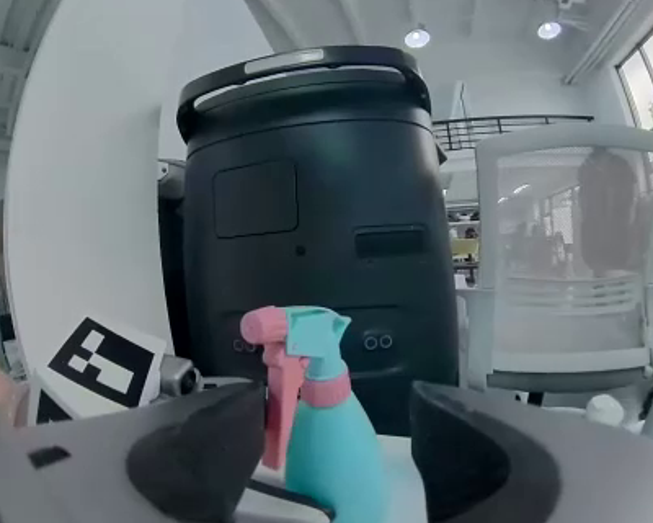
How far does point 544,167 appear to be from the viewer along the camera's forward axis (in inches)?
13.56

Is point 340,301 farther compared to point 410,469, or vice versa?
point 340,301

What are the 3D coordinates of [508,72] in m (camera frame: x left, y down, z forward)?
(-3.897, -4.132, 3.795)

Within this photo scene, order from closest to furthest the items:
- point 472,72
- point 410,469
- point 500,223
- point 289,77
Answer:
point 410,469, point 289,77, point 500,223, point 472,72

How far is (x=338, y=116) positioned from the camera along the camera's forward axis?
377mm

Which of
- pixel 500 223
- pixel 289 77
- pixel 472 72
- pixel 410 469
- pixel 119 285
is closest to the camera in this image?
pixel 410 469

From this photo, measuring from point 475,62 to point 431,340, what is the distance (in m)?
6.46

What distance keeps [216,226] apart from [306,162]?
19.1 centimetres

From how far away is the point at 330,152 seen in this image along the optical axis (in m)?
0.38

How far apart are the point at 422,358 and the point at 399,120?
0.42m

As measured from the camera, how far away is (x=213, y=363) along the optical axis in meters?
0.44

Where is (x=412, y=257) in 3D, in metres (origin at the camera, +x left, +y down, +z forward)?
(-0.139, -0.007, 0.386)

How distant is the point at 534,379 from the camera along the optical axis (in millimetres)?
378

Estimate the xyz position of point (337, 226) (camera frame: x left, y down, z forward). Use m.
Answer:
(-0.016, -0.055, 0.383)

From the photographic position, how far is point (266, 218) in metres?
0.39

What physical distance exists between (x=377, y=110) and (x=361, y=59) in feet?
0.29

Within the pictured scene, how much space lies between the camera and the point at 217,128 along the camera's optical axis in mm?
408

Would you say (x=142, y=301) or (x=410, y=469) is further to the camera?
(x=142, y=301)

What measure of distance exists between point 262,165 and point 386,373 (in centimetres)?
40.8

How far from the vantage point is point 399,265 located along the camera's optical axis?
38.5cm

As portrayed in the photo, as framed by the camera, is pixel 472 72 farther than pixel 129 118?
Yes

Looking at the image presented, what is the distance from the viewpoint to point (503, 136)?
0.36 m

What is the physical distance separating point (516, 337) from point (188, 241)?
0.70 m
